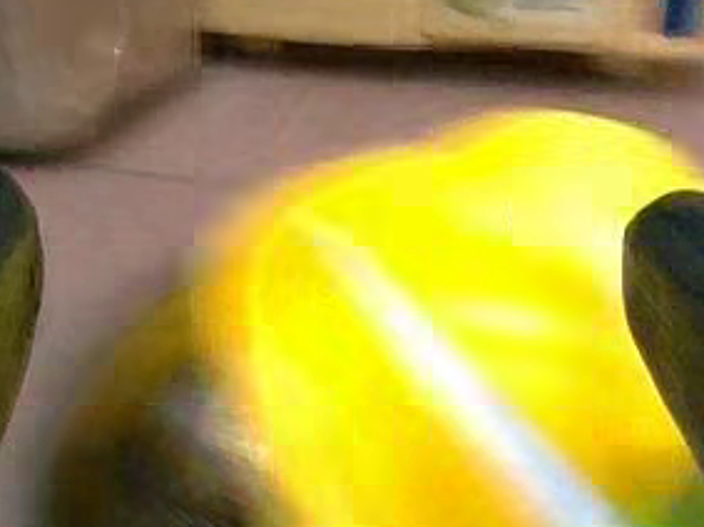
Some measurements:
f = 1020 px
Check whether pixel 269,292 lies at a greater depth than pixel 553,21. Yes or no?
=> No.
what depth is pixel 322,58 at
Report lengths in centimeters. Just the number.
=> 43.2
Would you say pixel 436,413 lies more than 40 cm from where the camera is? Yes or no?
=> No.
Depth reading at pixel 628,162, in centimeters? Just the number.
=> 21.4
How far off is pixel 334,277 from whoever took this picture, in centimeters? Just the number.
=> 18.0
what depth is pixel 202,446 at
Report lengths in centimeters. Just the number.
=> 19.6
